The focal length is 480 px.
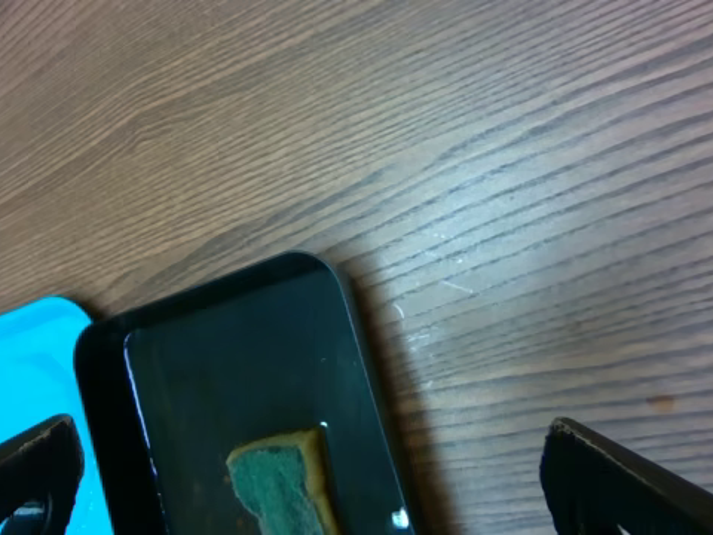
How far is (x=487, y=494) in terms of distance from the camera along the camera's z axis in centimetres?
25.2

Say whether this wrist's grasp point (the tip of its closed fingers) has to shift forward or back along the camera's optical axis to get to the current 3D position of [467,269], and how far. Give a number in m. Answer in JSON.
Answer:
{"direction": "forward", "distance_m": 0.161}

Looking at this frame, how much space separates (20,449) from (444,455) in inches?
8.80

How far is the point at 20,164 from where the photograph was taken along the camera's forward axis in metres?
0.358

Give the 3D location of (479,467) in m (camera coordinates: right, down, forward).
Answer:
(0.062, 0.102, 0.254)

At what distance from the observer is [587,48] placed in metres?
0.239

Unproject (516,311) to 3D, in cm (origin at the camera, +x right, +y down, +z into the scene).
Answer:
(7.9, 2.2, 24.8)

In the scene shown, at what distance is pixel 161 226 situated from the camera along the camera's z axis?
0.315 meters

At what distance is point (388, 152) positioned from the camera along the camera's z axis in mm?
268

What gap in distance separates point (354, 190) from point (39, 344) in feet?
0.893

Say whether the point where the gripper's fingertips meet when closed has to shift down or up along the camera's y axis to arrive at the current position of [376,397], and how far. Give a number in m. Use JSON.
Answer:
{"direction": "down", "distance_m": 0.034}

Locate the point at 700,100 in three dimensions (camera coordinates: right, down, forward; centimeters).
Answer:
(15.0, -7.4, 22.6)

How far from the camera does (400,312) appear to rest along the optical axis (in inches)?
10.47

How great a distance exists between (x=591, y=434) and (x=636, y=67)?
0.208 metres

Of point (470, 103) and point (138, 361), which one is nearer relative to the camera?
point (470, 103)

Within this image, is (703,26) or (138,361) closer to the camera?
(703,26)

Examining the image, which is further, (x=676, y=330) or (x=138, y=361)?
(x=138, y=361)

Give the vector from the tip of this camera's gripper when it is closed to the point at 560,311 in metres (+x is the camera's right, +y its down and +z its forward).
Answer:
(0.107, -0.013, 0.148)

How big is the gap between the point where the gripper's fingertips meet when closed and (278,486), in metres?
0.182

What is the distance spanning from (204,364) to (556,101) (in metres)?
0.247

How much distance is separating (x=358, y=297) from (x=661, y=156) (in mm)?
158

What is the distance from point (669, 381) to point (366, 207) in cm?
16.5

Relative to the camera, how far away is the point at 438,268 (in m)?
0.260

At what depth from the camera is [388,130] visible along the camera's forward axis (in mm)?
268

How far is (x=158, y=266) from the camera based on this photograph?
31.6 centimetres
